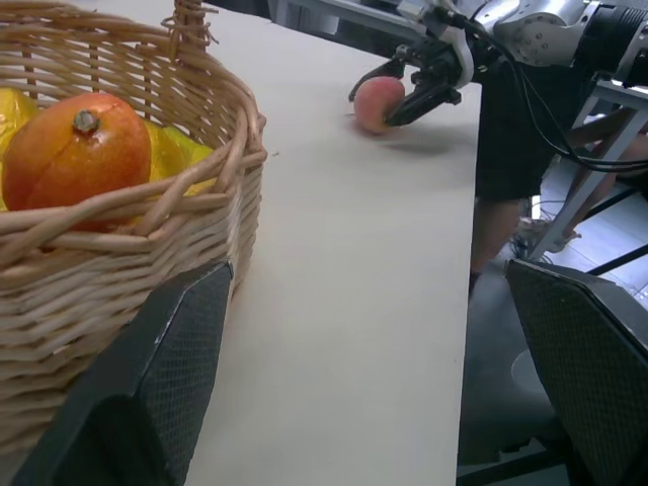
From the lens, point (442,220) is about 32.8 centimetres away.
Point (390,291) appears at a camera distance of 25.5 centimetres.
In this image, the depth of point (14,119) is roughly 20.3 centimetres.
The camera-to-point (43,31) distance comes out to 21.8 centimetres.
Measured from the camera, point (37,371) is 12.1 centimetres away.
